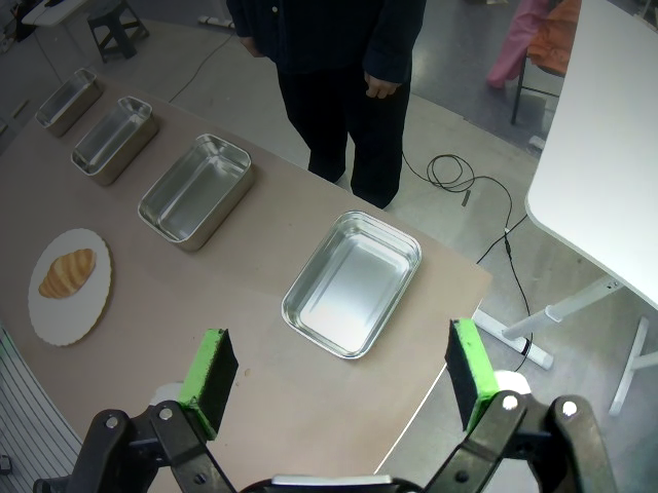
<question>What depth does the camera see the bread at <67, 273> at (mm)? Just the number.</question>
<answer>526</answer>
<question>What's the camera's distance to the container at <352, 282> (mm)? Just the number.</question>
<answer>529</answer>
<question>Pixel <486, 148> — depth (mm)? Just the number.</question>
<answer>1679</answer>
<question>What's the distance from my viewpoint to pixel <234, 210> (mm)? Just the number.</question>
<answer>589</answer>
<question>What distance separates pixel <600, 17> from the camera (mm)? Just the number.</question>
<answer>809</answer>
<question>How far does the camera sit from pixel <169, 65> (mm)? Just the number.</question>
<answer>2123</answer>
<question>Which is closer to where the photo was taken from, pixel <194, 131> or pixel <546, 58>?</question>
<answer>pixel <194, 131></answer>
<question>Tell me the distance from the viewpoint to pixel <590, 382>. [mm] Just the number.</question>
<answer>1206</answer>
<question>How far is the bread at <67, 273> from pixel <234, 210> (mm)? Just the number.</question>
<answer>321</answer>
